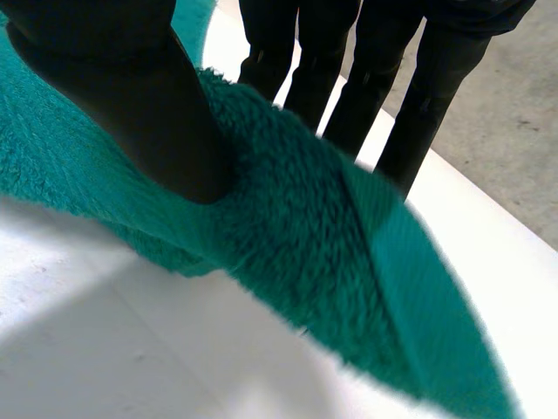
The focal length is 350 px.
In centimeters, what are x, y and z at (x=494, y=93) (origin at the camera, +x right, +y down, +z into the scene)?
(31.5, -16.3, 49.0)

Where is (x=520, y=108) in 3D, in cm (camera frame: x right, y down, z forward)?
(34.7, -13.9, 48.2)

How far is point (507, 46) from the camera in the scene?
18.25 inches

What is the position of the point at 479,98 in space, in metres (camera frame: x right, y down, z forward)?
(0.301, -0.160, 0.503)

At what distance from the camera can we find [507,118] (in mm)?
495

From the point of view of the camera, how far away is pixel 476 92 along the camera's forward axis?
501mm

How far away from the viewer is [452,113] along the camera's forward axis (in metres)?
0.532

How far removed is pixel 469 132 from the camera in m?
0.531

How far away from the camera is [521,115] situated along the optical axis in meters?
0.485

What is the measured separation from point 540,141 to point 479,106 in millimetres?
99

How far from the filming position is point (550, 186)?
1.664ft

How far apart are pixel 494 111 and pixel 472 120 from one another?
30mm

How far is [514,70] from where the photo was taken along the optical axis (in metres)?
0.468

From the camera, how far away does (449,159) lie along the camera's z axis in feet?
1.859
